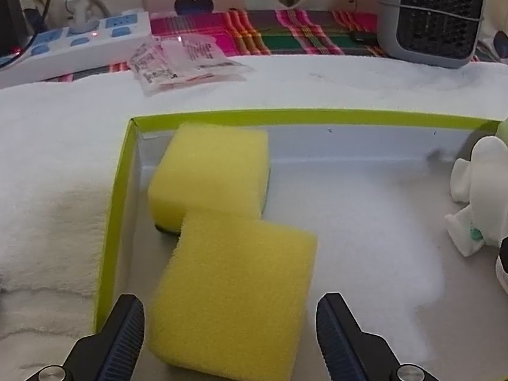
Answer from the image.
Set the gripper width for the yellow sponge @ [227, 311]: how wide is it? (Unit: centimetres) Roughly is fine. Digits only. 5
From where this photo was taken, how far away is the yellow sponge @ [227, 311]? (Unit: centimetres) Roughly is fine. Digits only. 12
